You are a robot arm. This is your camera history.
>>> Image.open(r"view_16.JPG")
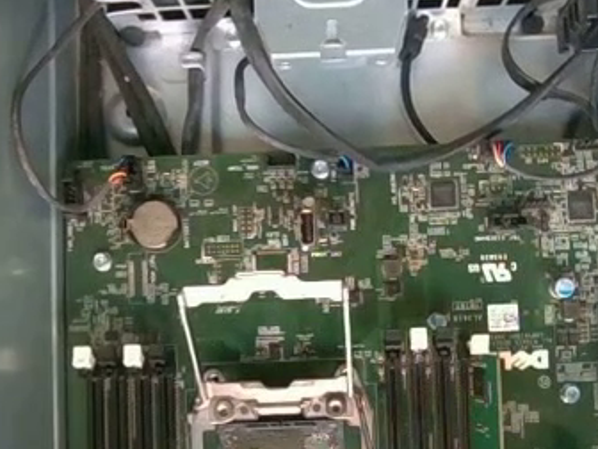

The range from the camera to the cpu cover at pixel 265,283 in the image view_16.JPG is 0.30 m.
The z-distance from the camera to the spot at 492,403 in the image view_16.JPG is 0.26 m.
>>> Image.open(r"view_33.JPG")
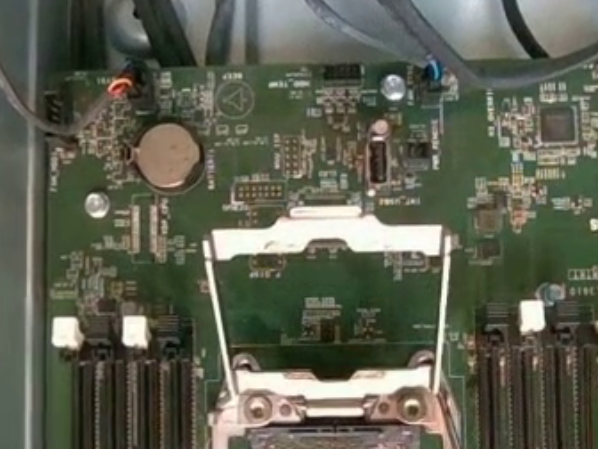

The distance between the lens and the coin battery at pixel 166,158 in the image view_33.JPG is 0.22 m.
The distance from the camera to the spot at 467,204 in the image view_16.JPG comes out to 0.30 m.
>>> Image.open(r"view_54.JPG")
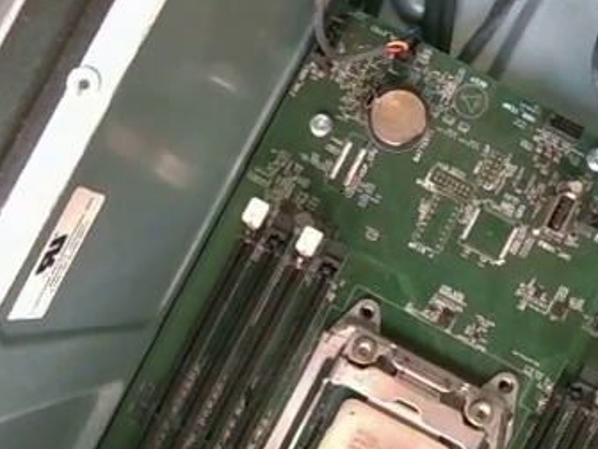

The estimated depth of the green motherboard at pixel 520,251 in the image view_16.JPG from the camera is 0.29 m.
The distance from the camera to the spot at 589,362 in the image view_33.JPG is 0.20 m.
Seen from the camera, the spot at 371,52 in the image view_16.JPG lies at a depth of 0.23 m.
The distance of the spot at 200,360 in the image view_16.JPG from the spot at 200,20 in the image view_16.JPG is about 0.15 m.
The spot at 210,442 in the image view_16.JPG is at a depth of 0.29 m.
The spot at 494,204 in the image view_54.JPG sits 0.25 m from the camera.
